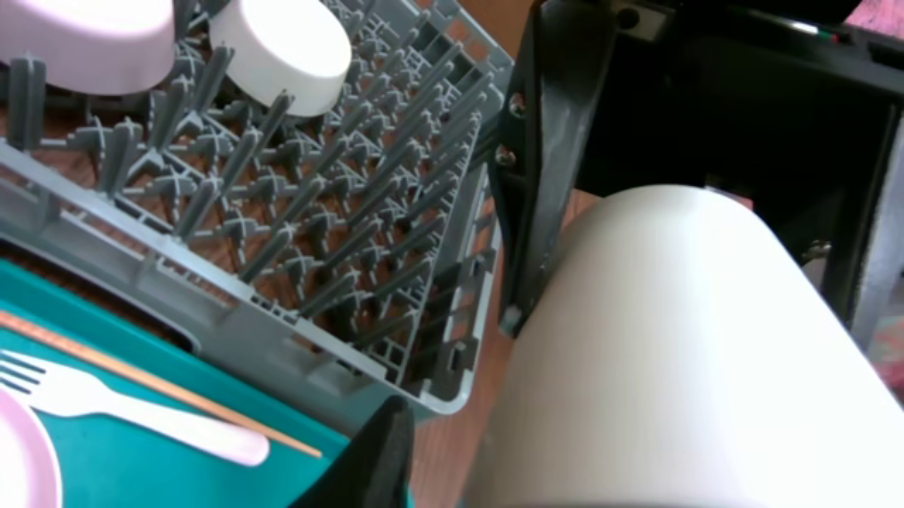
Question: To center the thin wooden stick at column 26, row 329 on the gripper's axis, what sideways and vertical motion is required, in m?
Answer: left: 0.242 meters, down: 0.079 meters

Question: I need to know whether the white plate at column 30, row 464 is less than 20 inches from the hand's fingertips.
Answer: yes

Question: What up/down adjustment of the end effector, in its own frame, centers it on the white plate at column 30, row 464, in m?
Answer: down: 0.127 meters

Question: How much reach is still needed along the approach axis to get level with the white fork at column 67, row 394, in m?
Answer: 0.126 meters

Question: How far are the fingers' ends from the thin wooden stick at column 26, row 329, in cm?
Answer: 29.2 centimeters

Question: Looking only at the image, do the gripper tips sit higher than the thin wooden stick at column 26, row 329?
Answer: no

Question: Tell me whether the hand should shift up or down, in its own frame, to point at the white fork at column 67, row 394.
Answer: down

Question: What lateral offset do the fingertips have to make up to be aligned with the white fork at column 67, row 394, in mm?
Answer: left: 218 millimeters

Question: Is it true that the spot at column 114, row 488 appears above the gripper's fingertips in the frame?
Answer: no

